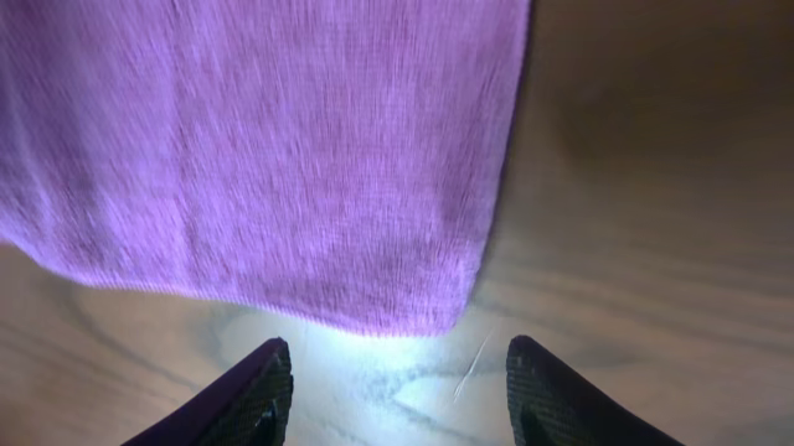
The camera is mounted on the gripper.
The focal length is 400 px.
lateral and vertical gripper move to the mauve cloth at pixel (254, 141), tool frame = Left by 6 cm / up by 3 cm.
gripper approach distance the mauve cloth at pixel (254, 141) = 10 cm.
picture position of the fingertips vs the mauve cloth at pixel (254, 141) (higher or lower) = Lower.
